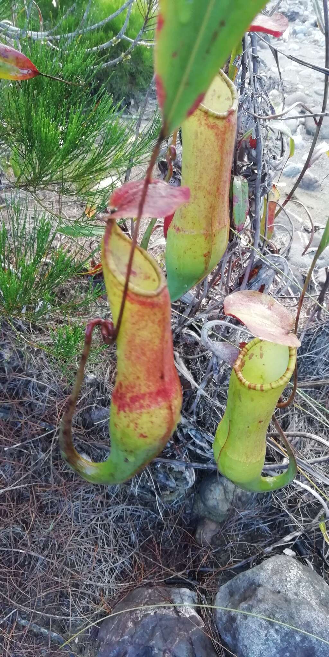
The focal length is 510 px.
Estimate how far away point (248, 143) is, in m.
0.489
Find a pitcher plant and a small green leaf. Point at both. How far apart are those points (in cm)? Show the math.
Pitcher plant: at (135, 367), depth: about 29.7 cm
Small green leaf: at (239, 201), depth: about 46.0 cm
Difference in the image plane: about 16.0 cm
Depth difference = 46.0 - 29.7 = 16.3 cm
Distance = sqrt(difference in the image plane^2 + depth difference^2) = sqrt(16.0^2 + 16.3^2) = 22.8 cm
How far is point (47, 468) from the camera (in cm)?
58.1
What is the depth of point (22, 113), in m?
0.507
